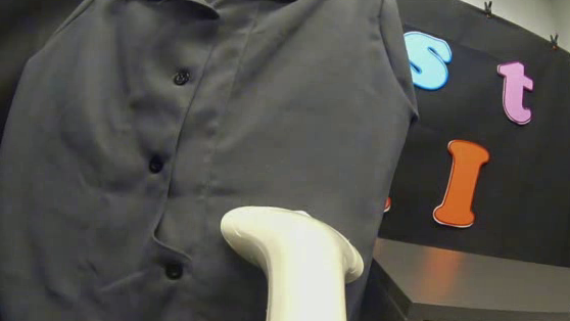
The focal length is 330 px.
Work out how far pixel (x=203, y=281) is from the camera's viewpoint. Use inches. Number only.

11.0

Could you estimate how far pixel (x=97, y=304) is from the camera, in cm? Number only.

27.0

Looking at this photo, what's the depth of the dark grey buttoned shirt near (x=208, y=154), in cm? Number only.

30.8

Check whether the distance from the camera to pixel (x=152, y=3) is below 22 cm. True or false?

false

